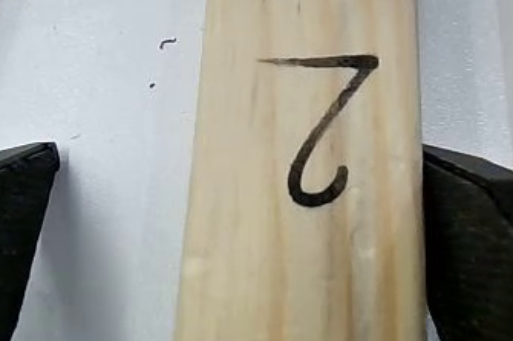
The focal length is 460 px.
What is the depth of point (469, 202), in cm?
7.2
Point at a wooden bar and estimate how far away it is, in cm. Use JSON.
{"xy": [299, 334], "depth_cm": 7.1}
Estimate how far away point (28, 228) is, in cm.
8.9
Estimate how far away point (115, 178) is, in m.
0.104
